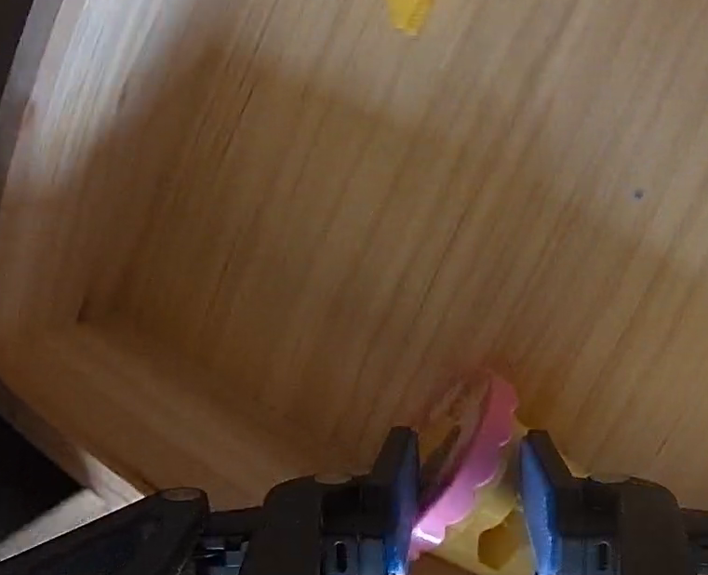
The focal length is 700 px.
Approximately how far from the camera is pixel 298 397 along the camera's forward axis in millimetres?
198

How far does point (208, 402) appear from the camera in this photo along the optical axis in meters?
0.199

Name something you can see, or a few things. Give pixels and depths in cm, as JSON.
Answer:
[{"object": "wooden drawer", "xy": [648, 188], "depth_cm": 15.8}]

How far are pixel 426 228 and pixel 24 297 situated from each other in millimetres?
118

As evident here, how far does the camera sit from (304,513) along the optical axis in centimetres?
9.4

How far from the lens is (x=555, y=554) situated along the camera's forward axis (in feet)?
0.320

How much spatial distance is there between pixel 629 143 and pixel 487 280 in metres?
0.050

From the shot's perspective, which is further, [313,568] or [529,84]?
[529,84]

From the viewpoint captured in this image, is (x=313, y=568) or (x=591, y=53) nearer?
(x=313, y=568)

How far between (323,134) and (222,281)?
0.052 meters

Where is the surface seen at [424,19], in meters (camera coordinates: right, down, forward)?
(0.017, -0.069, 0.170)

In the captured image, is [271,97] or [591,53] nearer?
[591,53]

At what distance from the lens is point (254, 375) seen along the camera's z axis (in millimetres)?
202

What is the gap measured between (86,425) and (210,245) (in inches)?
2.49

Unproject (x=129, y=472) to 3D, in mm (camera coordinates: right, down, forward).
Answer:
(-57, 45, 164)

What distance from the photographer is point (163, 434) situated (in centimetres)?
18.1

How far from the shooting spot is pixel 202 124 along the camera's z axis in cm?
19.7

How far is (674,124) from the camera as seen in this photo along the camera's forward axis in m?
0.154
